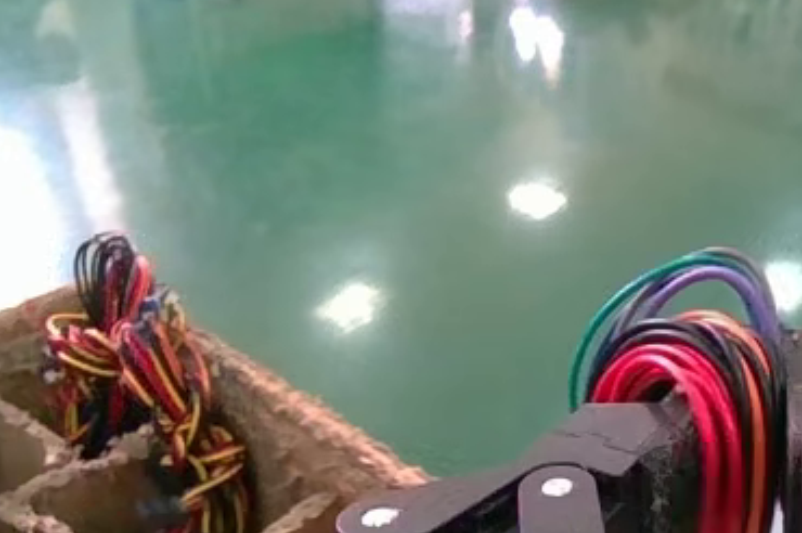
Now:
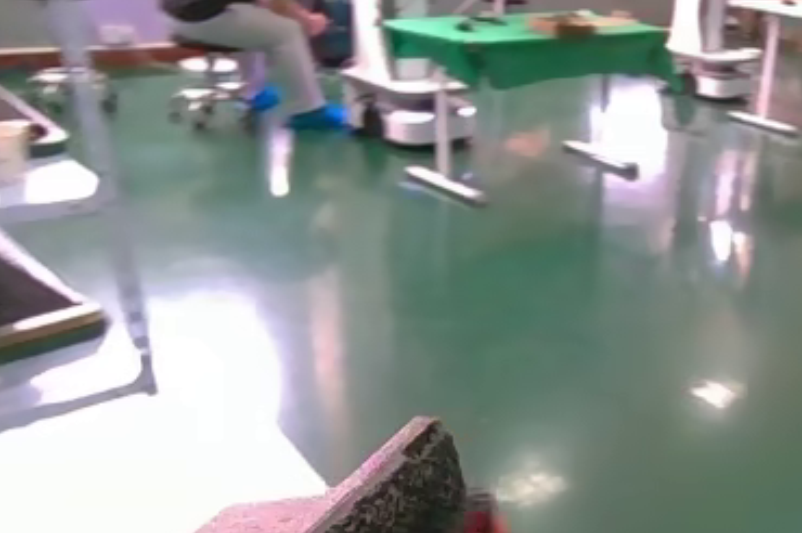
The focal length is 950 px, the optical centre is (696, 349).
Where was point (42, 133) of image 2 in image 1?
out of view
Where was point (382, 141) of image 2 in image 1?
out of view
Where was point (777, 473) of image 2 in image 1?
[582, 263]
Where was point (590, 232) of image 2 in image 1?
[372, 25]
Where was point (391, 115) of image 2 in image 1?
out of view
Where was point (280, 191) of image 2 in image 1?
out of view
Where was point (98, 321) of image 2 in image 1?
out of view
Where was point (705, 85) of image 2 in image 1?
out of view
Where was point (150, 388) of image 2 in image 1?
out of view
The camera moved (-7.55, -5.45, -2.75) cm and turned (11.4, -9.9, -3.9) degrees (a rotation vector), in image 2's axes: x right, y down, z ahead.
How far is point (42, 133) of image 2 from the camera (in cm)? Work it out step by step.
Match in image 1: out of view, so can't triangulate
Depth by eye ~ 153.5 cm
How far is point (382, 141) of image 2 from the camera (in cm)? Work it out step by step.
Match in image 1: out of view, so can't triangulate
Depth by eye ~ 432.0 cm
